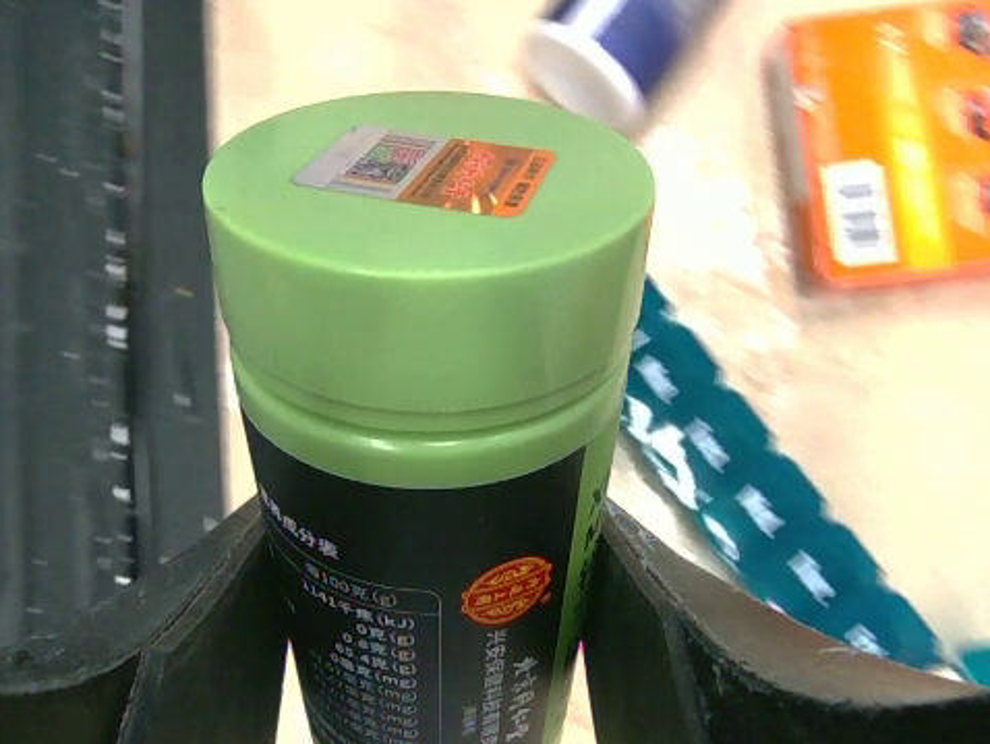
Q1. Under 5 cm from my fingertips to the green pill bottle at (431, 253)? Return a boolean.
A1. false

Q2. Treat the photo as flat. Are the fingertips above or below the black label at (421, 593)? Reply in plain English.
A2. In the photo, the fingertips are above the black label at (421, 593).

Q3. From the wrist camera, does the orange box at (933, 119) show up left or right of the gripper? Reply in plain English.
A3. To bring the tool in line with the orange box at (933, 119), nudge it right.

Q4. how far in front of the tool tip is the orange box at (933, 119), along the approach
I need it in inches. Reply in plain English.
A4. The approach-axis offset between the TCP and the orange box at (933, 119) is 7.1 in.

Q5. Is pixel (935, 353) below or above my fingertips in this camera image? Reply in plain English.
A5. Pixel (935, 353) appears above the fingertips in the camera image.

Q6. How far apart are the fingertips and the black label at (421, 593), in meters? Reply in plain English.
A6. Distance from the claw tips to the black label at (421, 593) is estimated at 0.050 m.

